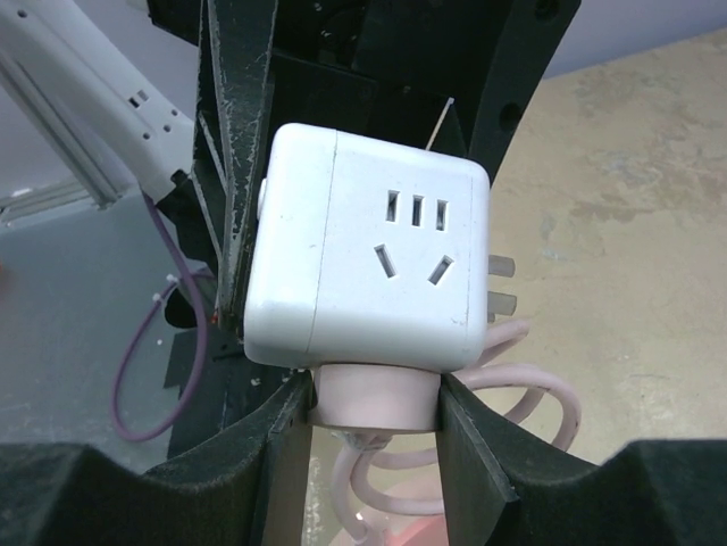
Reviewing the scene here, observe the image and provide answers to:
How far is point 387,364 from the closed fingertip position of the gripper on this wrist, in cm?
3.2

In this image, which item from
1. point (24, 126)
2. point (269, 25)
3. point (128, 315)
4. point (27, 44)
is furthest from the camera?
point (24, 126)

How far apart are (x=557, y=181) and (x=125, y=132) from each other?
0.41 m

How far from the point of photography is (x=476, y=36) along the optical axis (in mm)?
159

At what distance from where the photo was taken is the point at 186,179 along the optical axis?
41.5 cm

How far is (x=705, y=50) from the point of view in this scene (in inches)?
24.24

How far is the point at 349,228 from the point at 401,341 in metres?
0.03

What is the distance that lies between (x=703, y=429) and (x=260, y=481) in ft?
1.14

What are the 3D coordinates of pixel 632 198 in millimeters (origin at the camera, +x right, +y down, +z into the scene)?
(265, -73, 474)

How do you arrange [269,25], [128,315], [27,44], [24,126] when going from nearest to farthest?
[269,25], [27,44], [128,315], [24,126]

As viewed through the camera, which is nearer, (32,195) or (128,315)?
(128,315)

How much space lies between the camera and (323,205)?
0.379ft

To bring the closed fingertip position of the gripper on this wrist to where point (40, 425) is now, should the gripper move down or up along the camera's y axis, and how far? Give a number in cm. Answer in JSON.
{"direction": "down", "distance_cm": 11.7}

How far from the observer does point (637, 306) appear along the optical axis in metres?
0.39

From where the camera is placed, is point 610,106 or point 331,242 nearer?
point 331,242

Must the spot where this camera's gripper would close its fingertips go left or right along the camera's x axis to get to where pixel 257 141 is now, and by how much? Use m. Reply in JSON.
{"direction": "left", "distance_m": 0.034}

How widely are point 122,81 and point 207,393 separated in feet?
0.87

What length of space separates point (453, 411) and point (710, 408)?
0.31 metres

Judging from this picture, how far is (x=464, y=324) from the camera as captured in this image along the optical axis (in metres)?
0.11

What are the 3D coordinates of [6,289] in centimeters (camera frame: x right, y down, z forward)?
(-47.0, 2.2, 66.0)

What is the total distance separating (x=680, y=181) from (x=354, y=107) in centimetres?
43.3

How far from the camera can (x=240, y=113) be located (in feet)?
0.46

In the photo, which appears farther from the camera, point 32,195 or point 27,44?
point 32,195

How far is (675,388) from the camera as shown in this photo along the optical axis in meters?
0.34

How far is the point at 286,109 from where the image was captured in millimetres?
174

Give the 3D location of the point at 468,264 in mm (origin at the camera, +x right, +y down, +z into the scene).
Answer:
(26, -2, 119)

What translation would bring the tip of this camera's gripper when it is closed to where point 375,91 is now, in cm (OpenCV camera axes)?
(0.1, -9.1, 2.5)
